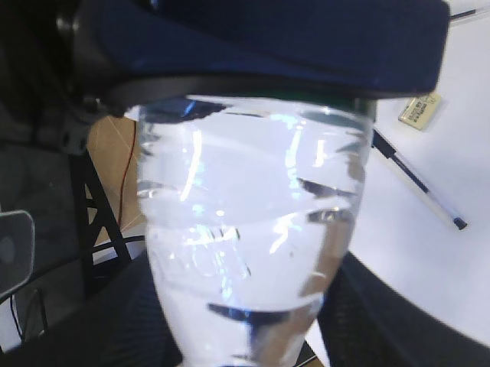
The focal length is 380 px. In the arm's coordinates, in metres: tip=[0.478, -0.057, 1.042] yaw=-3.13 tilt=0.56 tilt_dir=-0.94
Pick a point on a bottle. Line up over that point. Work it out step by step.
Bottle: pixel (250, 183)
Where the gripper would land: (242, 248)
Offset right in the image: about 0.016 m
Offset up in the image: about 0.022 m
Image right, in the arm's axes = (cos(yaw), sin(yaw)) = (cos(-3.13), sin(-3.13)) = (-1.000, -0.012)
Image up, in the arm's axes = (-sin(yaw), cos(yaw)) = (0.012, -1.000)
Move = offset right * image right + offset up * image up = 0.016 * (-1.000, -0.012) + 0.022 * (0.012, -1.000) = (-0.016, -0.022) m
New position = tip + move = (0.478, -0.057) + (-0.016, -0.022) = (0.462, -0.079) m
Length of the move = sqrt((-0.016)^2 + (-0.022)^2) = 0.027 m
Already lined up (within 0.02 m)? 0.027 >= 0.02, so no
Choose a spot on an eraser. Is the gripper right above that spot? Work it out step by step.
Eraser: pixel (417, 114)
Where the gripper would land: (242, 248)
Offset right in the image: about 0.078 m
Offset up in the image: about 0.076 m
Image right, in the arm's axes = (cos(yaw), sin(yaw)) = (cos(-3.13), sin(-3.13)) = (-1.000, -0.012)
Image up, in the arm's axes = (-sin(yaw), cos(yaw)) = (0.012, -1.000)
Move = offset right * image right + offset up * image up = 0.078 * (-1.000, -0.012) + 0.076 * (0.012, -1.000) = (-0.077, -0.077) m
New position = tip + move = (0.478, -0.057) + (-0.077, -0.077) = (0.401, -0.134) m
Length of the move = sqrt((-0.077)^2 + (-0.077)^2) = 0.109 m
Lined up (within 0.02 m)? 0.109 >= 0.02, so no
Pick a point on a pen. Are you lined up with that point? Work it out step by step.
Pen: pixel (381, 144)
Where the gripper would land: (242, 248)
Offset right in the image: about 0.049 m
Offset up in the image: about 0.050 m
Image right, in the arm's axes = (cos(yaw), sin(yaw)) = (cos(-3.13), sin(-3.13)) = (-1.000, -0.012)
Image up, in the arm's axes = (-sin(yaw), cos(yaw)) = (0.012, -1.000)
Move = offset right * image right + offset up * image up = 0.049 * (-1.000, -0.012) + 0.050 * (0.012, -1.000) = (-0.048, -0.051) m
New position = tip + move = (0.478, -0.057) + (-0.048, -0.051) = (0.430, -0.108) m
Length of the move = sqrt((-0.048)^2 + (-0.051)^2) = 0.070 m
Lined up (within 0.02 m)? 0.070 >= 0.02, so no
